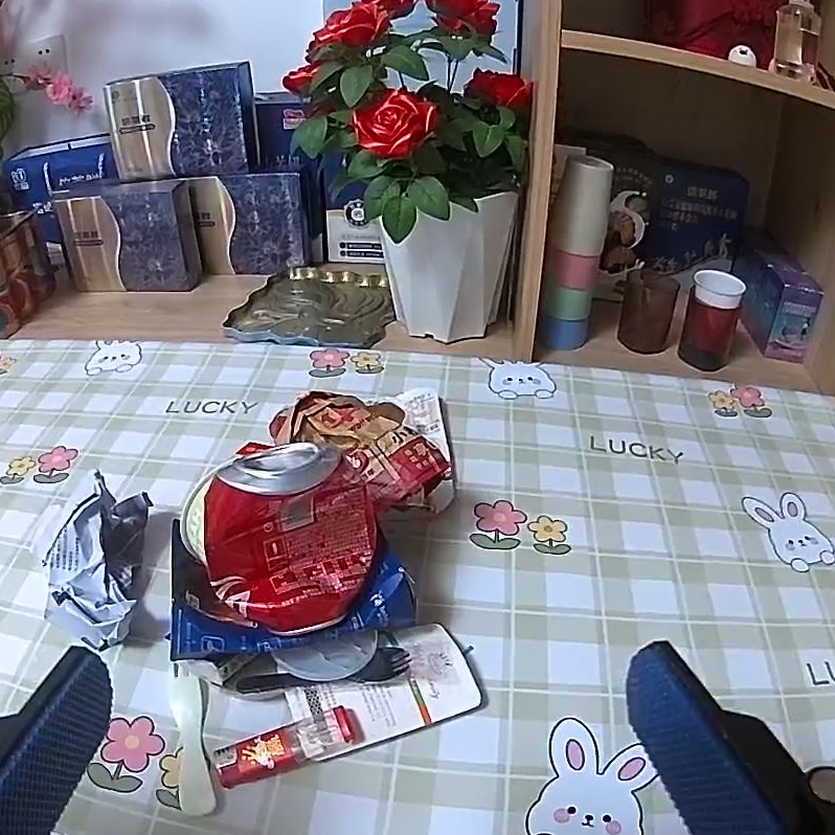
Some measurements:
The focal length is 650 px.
Width-wise, the dented red drink can located at (288, 541) comes in at 10 centimeters.
The camera is separated from the dented red drink can located at (288, 541) by 35 centimeters.
